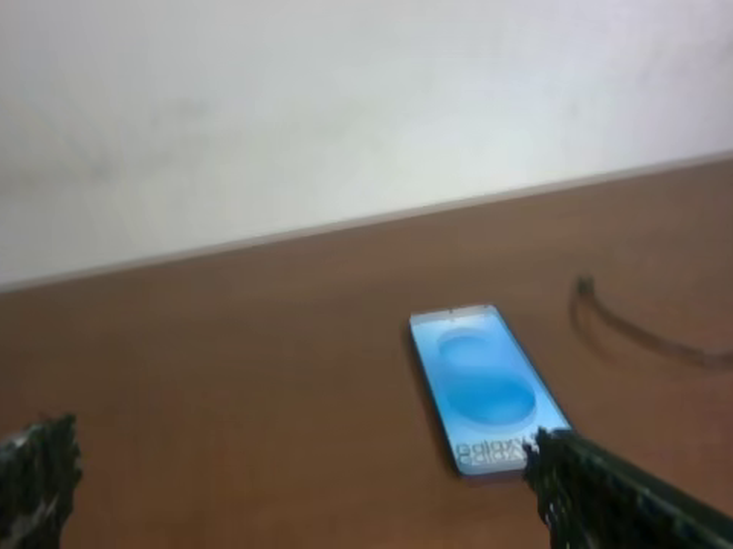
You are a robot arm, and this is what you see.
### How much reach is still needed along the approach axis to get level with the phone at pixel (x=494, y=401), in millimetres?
Roughly 185 mm.

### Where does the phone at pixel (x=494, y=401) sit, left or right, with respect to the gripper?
Confirmed: right.

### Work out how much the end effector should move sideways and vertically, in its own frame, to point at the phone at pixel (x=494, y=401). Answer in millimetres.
Go 119 mm right and 145 mm down.

